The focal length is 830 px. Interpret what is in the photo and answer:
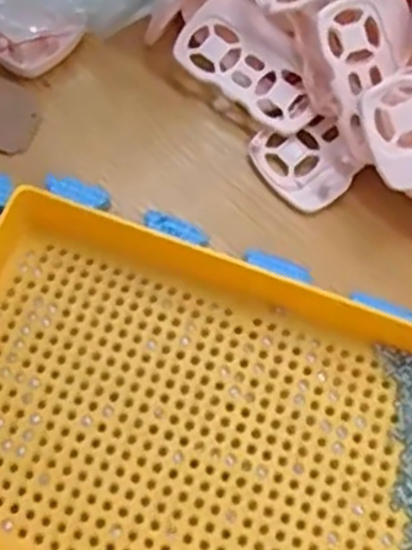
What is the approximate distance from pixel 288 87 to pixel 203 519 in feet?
0.744

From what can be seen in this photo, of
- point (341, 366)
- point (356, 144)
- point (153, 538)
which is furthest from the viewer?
point (356, 144)

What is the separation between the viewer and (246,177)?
0.452 metres

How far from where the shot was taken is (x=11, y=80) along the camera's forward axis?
446 mm

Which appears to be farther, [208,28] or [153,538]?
[208,28]

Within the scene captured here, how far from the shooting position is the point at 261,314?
0.395 metres

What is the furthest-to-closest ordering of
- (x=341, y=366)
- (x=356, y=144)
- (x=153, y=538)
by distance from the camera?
1. (x=356, y=144)
2. (x=341, y=366)
3. (x=153, y=538)

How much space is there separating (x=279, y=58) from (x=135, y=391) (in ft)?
0.659

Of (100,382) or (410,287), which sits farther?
(410,287)

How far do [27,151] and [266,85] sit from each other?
136mm

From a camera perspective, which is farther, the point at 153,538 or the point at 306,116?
the point at 306,116

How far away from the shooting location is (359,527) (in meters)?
0.364

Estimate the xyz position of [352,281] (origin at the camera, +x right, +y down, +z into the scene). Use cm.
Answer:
(7.6, 0.2, 44.3)

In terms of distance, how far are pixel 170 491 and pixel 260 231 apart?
145mm

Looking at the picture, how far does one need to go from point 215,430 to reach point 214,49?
0.206m

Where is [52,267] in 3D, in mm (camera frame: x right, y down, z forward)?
(-73, -4, 395)

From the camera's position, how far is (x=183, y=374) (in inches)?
15.00

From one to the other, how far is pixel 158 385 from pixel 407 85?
7.37 inches

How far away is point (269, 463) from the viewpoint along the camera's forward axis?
37.0cm

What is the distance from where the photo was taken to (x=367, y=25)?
423 mm

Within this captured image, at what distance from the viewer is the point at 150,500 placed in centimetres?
35.8

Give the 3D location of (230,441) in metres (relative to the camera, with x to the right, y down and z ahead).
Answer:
(0.010, 0.070, 0.371)

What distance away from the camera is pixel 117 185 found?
0.442 m
